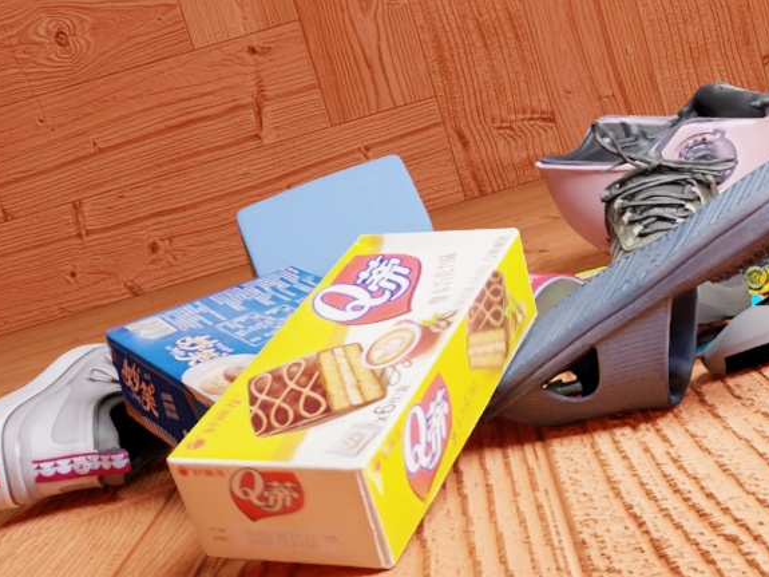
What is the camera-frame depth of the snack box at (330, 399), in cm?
66.1
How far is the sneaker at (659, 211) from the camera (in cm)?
85.0
